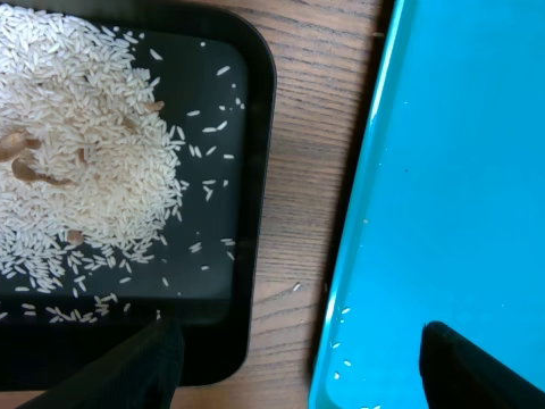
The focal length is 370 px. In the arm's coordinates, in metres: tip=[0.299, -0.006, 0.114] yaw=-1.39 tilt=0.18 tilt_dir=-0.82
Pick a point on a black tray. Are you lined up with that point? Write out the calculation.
Black tray: pixel (15, 353)
Going straight down, the gripper lands at: (268, 190)
Gap right in the image ≈ -0.143 m
Gap up in the image ≈ -0.084 m
Image right, in the arm's axes = (cos(yaw), sin(yaw)) = (cos(-1.39), sin(-1.39)) = (0.180, -0.984)
Image up, in the arm's axes = (-sin(yaw), cos(yaw)) = (0.984, 0.180)
Move = gap right * image right + gap up * image up = -0.143 * (0.180, -0.984) + (-0.084) * (0.984, 0.180) = (-0.108, 0.126) m
Target = tip + move = (0.299, -0.006) + (-0.108, 0.126) = (0.191, 0.120) m
Length of the move = sqrt((-0.108)^2 + 0.126^2) = 0.166 m
Lined up (within 0.02 m)? 0.166 >= 0.02, so no
